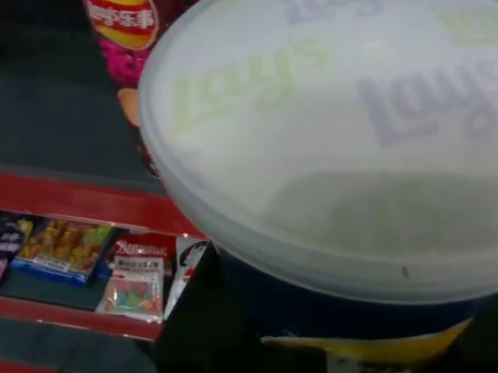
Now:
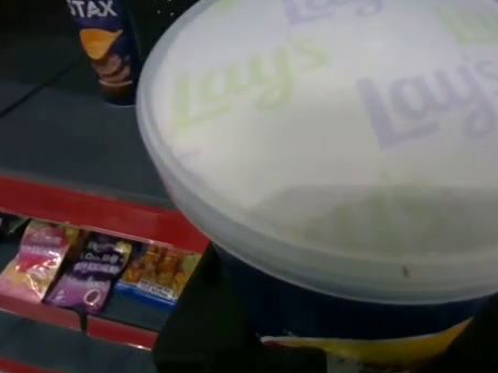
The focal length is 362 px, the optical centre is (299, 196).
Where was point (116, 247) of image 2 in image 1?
[17, 225]
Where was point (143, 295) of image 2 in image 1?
[39, 269]
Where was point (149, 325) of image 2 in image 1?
[45, 298]
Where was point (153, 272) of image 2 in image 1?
[51, 246]
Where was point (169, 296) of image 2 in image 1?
[66, 268]
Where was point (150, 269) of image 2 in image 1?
[48, 245]
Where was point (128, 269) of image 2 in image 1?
[25, 246]
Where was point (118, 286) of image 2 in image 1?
[14, 263]
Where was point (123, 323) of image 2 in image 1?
[19, 298]
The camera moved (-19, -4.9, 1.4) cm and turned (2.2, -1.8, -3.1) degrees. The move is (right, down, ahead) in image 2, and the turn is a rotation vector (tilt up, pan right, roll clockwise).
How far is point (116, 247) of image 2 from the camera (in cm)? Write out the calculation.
Match in image 1: (17, 225)
Lens distortion: small
With the camera's turn undone = (17, 225) rotated by (-2.2, 1.8, 3.1) degrees = (33, 223)
Parallax in x = 33 - 116 = -83 px
Pixels from centre = 33 - 299 = -266 px
Depth = (focal length * move right - pixels from centre * move ahead) / parallax = (362 * (-19) - (-266) * 1.4) / (-83) = (-6878 - (-372.4)) / (-83) = -6505.6 / (-83) = 78.4 cm
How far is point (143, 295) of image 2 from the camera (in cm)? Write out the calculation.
Match in image 1: (39, 269)
Lens distortion: small
With the camera's turn undone = (39, 269) rotated by (-2.2, 1.8, 3.1) degrees = (50, 268)
Parallax in x = 50 - 143 = -93 px
Pixels from centre = 50 - 299 = -249 px
Depth = (focal length * move right - pixels from centre * move ahead) / parallax = (362 * (-19) - (-249) * 1.4) / (-93) = (-6878 - (-348.6)) / (-93) = -6529.4 / (-93) = 70.2 cm
